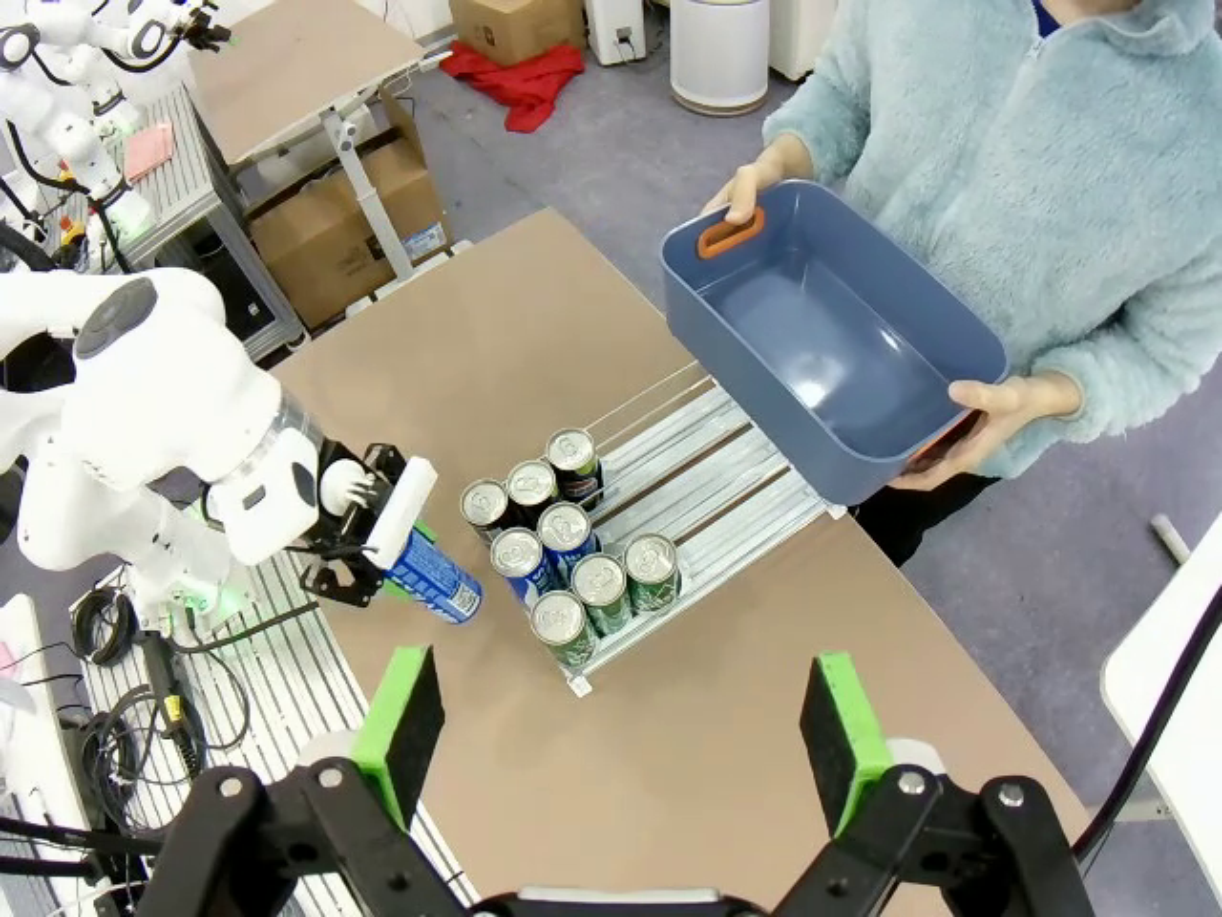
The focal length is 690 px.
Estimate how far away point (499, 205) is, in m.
2.347
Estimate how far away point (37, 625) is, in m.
0.932
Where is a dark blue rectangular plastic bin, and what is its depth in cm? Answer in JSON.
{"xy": [837, 342], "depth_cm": 63.1}
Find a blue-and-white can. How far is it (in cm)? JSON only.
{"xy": [430, 577], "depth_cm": 58.9}
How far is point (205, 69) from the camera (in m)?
1.742
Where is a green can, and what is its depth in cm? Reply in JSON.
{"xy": [558, 619], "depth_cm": 62.6}
